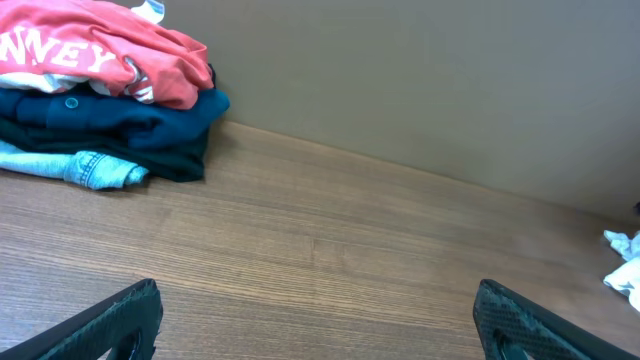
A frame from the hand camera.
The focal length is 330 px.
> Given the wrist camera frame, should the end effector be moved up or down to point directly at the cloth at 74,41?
Up.
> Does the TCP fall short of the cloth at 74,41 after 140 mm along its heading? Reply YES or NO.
YES.
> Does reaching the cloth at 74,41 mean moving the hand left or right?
Left.
